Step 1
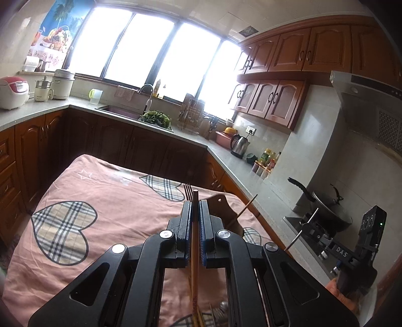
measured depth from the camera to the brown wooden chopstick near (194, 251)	10.9 cm.
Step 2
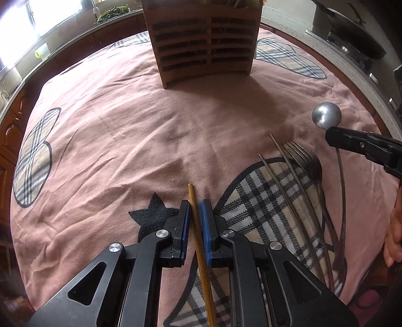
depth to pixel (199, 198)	12.6 cm.
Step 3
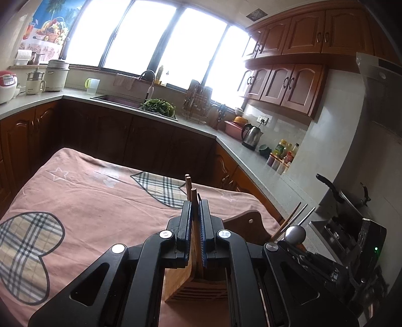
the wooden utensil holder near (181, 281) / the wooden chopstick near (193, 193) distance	11.7 cm.
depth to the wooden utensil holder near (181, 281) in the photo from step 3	14.6 cm.
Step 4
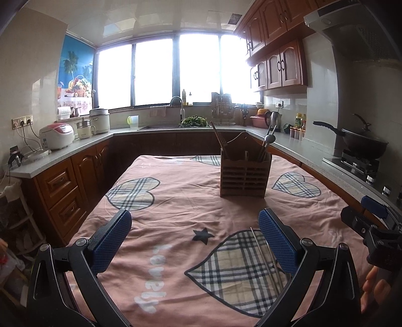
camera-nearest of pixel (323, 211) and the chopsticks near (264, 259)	The chopsticks near (264, 259).
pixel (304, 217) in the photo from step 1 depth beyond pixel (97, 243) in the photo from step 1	37.2 cm.
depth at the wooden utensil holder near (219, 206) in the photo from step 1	35.6 cm.
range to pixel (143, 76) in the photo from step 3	143.9 cm.
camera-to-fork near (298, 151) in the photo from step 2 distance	13.7 cm.
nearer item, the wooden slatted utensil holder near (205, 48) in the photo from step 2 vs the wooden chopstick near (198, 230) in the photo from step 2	The wooden chopstick.
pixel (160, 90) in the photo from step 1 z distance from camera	170.4 cm.
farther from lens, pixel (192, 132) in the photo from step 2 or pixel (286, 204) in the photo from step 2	Pixel (192, 132) in the photo from step 2.
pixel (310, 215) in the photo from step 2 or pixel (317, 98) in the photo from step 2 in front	Pixel (310, 215) in the photo from step 2.
